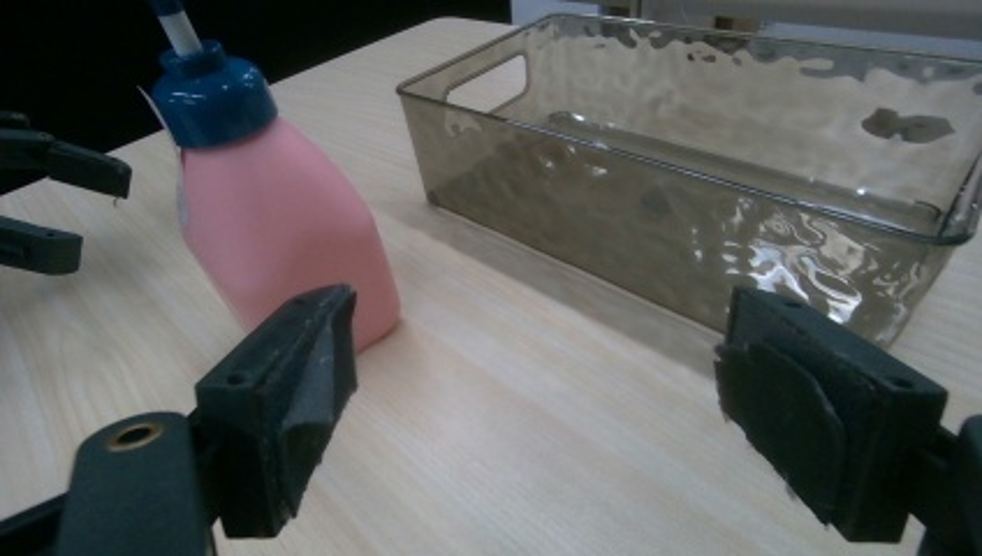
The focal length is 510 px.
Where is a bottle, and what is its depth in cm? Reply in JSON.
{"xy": [276, 223], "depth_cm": 18.3}
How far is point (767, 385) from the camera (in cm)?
8.3
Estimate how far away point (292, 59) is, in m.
1.14
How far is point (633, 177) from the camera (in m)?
0.20
